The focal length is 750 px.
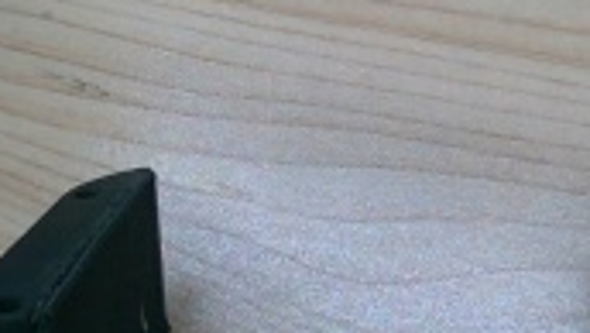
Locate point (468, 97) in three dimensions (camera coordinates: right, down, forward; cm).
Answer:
(2.9, -1.2, 12.4)

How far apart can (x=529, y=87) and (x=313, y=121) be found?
0.122ft

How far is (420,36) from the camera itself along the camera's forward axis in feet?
0.43

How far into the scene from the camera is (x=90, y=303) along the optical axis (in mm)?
73

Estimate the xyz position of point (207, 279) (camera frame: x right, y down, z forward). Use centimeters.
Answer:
(-1.3, 1.7, 11.1)

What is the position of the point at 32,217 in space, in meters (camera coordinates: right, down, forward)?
(-0.040, 0.008, 0.117)

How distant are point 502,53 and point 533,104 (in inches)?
0.46

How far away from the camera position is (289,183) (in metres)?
0.12

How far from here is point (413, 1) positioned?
0.14m

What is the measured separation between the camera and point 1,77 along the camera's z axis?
0.13 metres

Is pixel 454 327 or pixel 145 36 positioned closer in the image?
pixel 454 327

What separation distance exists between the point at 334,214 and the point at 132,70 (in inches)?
1.75

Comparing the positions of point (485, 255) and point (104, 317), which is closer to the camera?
point (104, 317)

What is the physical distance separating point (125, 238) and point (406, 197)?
49mm

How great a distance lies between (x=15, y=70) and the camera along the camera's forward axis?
5.20 inches

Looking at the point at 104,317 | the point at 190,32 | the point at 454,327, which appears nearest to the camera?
the point at 104,317

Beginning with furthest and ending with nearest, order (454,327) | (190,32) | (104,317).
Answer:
(190,32) → (454,327) → (104,317)

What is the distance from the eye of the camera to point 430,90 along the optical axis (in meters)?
0.12

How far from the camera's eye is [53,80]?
131 millimetres

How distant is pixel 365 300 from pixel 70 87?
6.2 centimetres

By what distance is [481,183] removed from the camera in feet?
0.38

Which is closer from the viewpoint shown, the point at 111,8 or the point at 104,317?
the point at 104,317

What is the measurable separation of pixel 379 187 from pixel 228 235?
0.080ft
